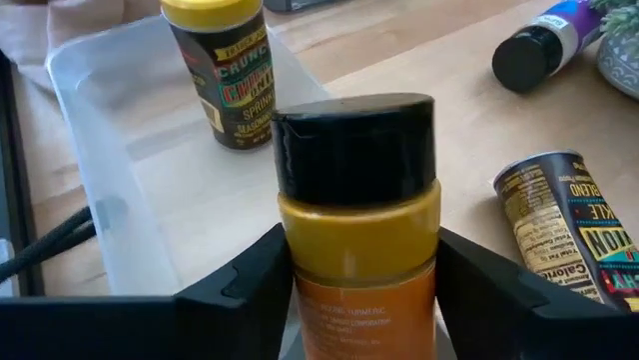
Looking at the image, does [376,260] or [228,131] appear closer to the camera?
[376,260]

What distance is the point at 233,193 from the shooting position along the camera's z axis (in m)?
0.218

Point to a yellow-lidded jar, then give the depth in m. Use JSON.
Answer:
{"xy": [222, 70], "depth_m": 0.183}

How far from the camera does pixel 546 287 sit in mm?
64

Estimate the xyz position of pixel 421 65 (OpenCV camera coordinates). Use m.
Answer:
(0.088, -0.104, 0.285)

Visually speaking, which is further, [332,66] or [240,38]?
[332,66]

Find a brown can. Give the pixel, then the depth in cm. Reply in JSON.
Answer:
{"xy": [568, 230], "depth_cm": 16.2}

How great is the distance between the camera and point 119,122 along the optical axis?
24.4 centimetres

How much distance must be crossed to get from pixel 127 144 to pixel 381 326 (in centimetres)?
22.8

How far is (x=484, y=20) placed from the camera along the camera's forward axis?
321 mm

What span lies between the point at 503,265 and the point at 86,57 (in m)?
0.296

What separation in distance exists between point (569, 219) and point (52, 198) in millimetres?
310

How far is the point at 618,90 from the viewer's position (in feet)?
0.913

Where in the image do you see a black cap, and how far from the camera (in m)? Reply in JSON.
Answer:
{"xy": [356, 155], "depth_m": 0.071}

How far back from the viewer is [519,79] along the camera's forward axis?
26.7 cm

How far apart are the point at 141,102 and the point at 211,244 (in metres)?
0.137

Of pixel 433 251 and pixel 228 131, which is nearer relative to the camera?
pixel 433 251

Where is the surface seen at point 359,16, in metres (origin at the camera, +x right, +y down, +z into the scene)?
(0.037, -0.164, 0.317)

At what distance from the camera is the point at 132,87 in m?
0.257

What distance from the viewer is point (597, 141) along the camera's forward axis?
9.85 inches
